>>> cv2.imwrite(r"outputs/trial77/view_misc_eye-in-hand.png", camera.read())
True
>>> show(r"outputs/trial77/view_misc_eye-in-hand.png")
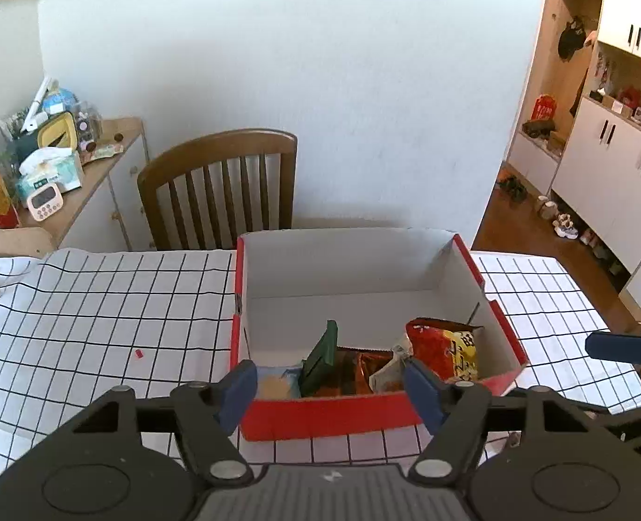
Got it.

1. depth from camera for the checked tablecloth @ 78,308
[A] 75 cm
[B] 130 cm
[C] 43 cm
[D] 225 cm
C
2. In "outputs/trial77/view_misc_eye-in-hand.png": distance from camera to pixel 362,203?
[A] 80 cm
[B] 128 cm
B
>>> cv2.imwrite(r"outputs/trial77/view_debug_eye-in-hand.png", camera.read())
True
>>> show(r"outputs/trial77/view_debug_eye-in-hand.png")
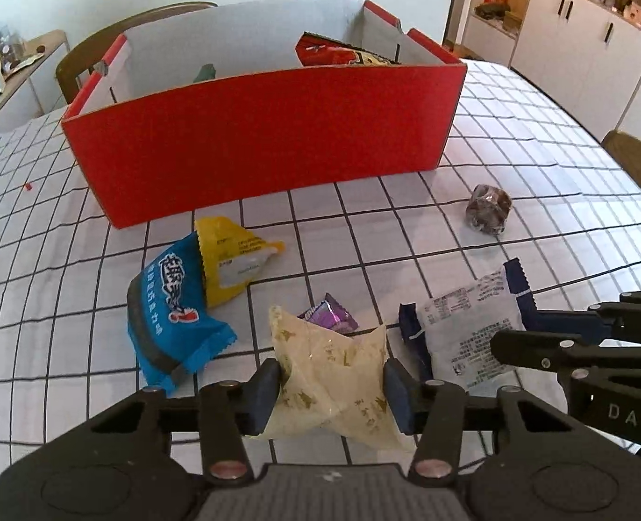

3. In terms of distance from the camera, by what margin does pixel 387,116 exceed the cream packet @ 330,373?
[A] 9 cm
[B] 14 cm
A
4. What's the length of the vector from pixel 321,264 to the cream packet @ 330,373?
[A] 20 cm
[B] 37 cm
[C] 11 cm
C
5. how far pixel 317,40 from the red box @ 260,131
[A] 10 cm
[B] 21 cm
A
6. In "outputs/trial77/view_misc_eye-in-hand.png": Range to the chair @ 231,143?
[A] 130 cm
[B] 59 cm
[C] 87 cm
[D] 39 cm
C
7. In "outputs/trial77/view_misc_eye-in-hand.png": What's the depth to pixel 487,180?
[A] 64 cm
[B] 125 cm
B
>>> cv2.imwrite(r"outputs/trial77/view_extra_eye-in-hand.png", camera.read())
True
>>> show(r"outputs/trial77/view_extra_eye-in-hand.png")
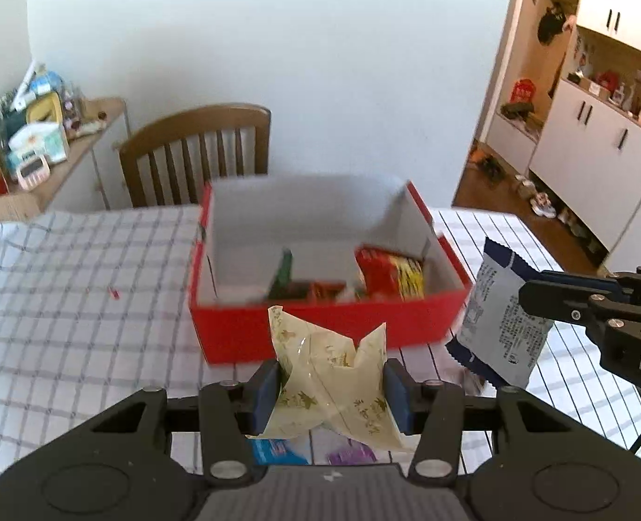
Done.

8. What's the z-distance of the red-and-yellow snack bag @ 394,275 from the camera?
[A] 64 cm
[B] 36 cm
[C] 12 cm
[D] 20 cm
B
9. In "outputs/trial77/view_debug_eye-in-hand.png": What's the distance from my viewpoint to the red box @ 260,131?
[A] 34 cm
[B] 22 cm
B
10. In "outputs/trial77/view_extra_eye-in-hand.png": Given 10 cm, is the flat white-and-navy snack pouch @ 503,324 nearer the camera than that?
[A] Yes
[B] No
B
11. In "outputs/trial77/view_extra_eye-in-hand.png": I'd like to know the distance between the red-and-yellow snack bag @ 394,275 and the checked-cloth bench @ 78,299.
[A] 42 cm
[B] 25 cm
A
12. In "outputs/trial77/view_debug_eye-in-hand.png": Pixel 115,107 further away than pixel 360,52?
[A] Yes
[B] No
B
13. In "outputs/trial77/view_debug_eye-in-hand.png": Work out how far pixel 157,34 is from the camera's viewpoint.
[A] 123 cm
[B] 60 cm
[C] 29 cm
C
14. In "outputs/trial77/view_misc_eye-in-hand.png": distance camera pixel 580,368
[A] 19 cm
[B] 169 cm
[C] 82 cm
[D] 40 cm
D
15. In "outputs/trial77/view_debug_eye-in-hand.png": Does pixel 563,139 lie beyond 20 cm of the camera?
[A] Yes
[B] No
A
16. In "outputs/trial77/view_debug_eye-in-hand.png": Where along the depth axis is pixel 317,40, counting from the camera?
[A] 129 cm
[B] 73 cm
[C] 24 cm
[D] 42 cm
C
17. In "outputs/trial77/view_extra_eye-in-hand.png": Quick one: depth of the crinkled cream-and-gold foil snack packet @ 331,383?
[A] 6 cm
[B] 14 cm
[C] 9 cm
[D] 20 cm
B
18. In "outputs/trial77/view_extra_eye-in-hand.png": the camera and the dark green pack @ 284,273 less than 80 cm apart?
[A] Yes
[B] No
A
